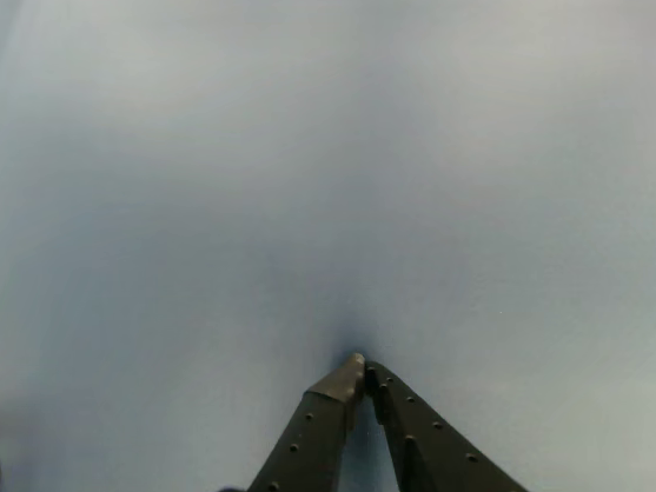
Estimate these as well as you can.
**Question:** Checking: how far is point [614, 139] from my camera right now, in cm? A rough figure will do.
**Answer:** Approximately 16 cm.

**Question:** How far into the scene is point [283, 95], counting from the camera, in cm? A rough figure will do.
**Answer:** 18 cm from the camera.

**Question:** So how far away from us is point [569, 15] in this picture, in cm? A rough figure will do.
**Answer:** I'd estimate 18 cm.

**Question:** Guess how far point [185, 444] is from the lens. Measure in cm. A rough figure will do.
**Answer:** Estimated at 14 cm.

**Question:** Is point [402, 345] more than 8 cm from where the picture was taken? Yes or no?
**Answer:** yes

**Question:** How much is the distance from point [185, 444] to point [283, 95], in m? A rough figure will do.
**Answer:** About 0.20 m, straight-line.

